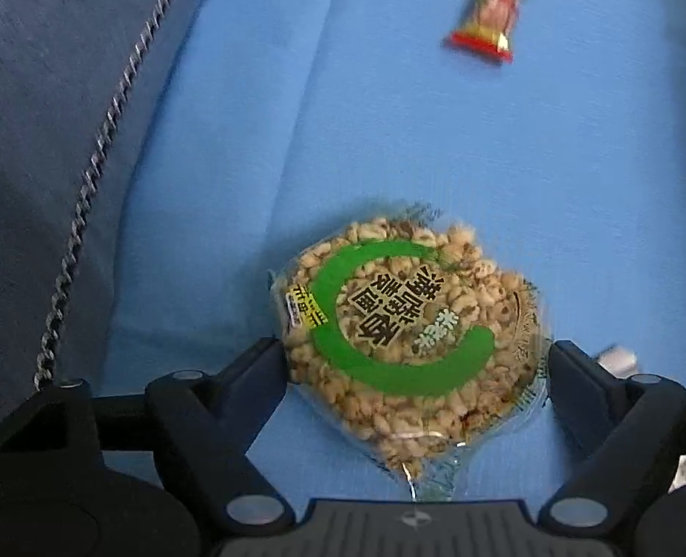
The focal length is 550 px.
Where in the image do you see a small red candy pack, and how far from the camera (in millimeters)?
[491,16], 237 millimeters

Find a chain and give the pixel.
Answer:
(129, 76)

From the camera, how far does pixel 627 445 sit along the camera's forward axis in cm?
7.3

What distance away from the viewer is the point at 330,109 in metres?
0.23

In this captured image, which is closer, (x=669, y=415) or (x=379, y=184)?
(x=669, y=415)

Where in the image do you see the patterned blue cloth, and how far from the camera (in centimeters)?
(509, 166), 22.5 centimeters

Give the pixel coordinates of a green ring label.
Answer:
(408, 327)

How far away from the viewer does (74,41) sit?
0.14m

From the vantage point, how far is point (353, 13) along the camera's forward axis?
24.3 centimetres

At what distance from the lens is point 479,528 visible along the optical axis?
2.36 inches

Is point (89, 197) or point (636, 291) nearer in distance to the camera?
point (89, 197)

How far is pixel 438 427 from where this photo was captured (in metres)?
0.13

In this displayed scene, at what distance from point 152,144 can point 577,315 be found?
7.39 inches

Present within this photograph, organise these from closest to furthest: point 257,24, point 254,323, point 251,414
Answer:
point 251,414 → point 254,323 → point 257,24

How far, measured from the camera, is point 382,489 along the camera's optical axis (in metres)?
0.18

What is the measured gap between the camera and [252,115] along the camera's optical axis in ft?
0.73

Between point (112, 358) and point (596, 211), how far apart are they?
0.677ft

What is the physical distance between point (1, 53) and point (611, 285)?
23.0 centimetres

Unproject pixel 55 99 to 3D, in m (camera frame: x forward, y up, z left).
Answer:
(0.134, 0.047, 0.083)

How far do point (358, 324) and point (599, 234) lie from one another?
0.439ft

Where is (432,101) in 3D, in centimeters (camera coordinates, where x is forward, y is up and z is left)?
(23.1, 7.7, -3.8)
